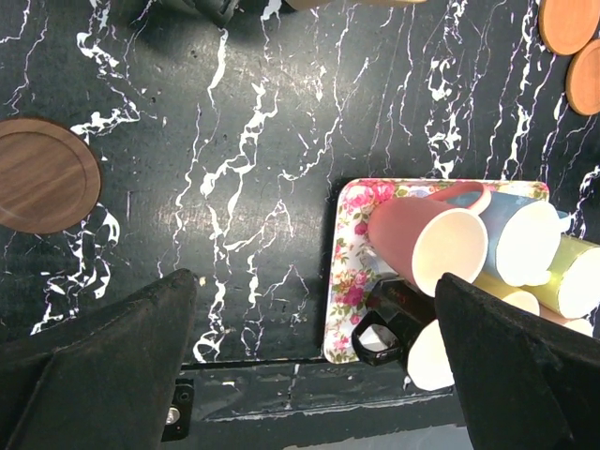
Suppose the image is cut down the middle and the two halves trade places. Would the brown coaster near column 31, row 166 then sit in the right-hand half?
yes
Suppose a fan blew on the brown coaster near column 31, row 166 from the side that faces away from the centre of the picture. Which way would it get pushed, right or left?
right
